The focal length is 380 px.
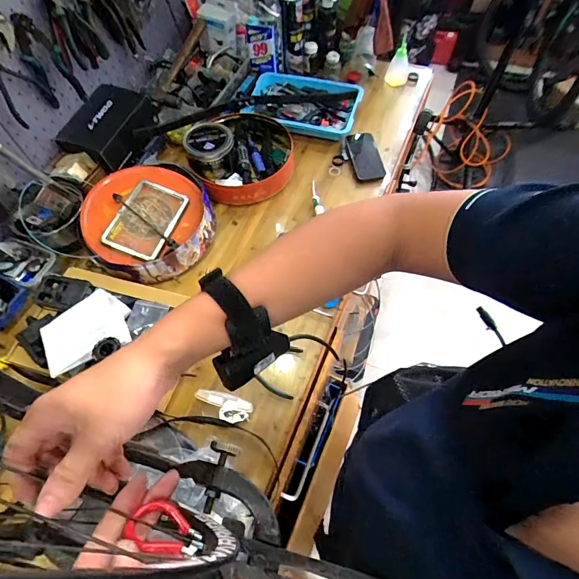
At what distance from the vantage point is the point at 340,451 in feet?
3.135

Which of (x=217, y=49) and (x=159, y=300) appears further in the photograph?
(x=217, y=49)

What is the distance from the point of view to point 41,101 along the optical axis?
0.851 meters

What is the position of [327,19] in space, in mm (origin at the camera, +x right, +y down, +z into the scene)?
(125, -880, 1229)

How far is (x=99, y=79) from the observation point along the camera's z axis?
944 mm

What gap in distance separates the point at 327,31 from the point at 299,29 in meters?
0.153

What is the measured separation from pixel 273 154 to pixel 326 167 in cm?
15.3

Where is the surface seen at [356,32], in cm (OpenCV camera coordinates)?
(22.9, -87.4, 128.2)

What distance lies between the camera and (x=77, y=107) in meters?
0.910

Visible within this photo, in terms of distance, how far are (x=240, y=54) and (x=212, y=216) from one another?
2.023 ft

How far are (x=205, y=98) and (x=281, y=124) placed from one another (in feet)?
0.864

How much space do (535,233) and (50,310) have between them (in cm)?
82.4

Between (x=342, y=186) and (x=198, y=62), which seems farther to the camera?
(x=198, y=62)

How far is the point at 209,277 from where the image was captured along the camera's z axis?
0.306m

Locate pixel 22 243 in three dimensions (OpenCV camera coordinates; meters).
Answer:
(-0.614, -0.106, 0.868)

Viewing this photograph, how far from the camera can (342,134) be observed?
1102 mm

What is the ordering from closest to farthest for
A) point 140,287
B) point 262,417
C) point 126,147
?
point 262,417
point 140,287
point 126,147

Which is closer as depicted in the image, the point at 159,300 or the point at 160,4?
the point at 159,300

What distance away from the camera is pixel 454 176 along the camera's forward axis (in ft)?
7.366

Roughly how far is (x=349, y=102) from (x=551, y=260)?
1.045 metres

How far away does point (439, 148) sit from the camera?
225.0cm

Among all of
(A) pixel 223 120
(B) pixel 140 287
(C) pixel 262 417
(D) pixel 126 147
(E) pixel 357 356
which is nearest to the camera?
(C) pixel 262 417

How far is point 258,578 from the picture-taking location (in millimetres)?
299
